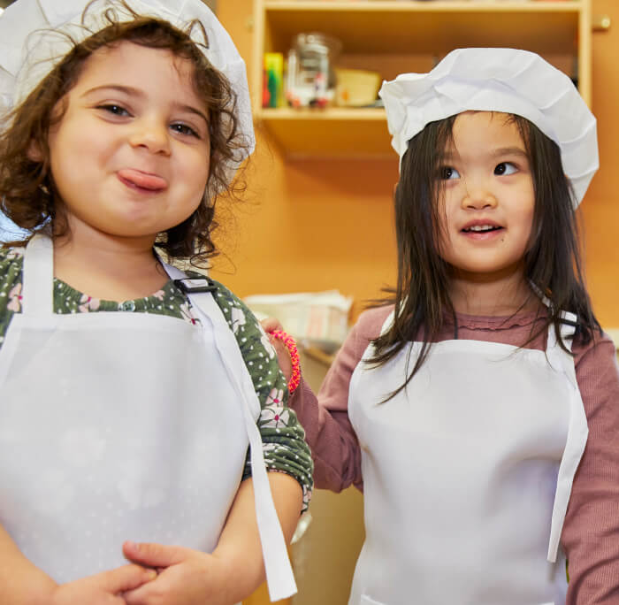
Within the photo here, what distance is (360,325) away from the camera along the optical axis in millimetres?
1050

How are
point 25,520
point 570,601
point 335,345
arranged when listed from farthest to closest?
point 335,345
point 570,601
point 25,520

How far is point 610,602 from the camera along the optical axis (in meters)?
0.77

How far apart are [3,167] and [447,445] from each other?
59 centimetres

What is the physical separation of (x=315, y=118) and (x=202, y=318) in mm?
1166

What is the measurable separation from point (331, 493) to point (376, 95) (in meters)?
1.19

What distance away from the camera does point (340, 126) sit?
5.96 ft

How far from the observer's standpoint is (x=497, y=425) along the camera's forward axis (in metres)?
0.86

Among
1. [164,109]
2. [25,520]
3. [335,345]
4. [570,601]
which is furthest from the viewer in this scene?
[335,345]

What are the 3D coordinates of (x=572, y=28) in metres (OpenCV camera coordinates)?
(0.67, -0.70, 1.81)

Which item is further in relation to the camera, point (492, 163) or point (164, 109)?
point (492, 163)

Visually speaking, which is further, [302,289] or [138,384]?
[302,289]

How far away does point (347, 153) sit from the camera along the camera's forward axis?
2.05 meters

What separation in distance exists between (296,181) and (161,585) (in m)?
1.62

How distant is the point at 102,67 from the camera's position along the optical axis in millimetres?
657

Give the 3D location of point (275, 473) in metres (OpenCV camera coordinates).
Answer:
(-0.03, 0.16, 0.68)

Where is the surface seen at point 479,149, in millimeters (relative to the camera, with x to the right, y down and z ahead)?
(217, -196, 905)

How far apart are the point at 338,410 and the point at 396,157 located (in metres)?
1.19

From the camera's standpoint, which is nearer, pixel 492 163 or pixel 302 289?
pixel 492 163

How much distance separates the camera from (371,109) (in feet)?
5.79

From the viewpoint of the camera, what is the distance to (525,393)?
869mm

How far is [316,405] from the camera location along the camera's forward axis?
918mm

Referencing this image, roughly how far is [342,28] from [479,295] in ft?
3.76
